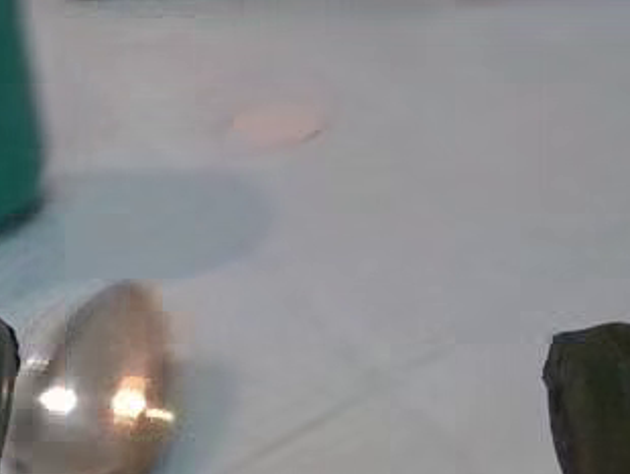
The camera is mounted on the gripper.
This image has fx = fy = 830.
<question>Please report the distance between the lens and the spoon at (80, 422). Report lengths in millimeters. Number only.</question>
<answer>187</answer>
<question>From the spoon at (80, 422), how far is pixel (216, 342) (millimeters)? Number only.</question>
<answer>53</answer>
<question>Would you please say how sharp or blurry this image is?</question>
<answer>Quite blurry and low in detail.</answer>
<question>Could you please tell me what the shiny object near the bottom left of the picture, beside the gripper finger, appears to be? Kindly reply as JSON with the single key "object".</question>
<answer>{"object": "rounded, shiny metallic object, possibly the bowl of a spoon"}</answer>
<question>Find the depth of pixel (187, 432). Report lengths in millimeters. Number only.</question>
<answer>199</answer>
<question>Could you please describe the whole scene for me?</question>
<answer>The view looks down on a pale, mostly bare surface, with dark gripper fingers at the lower left and right edges. A shiny, rounded metallic object lies at the lower left, and part of a green object shows at the upper left, with a soft bluish shadow nearby. There is also a faint pinkish oval patch on the surface towards the top.</answer>
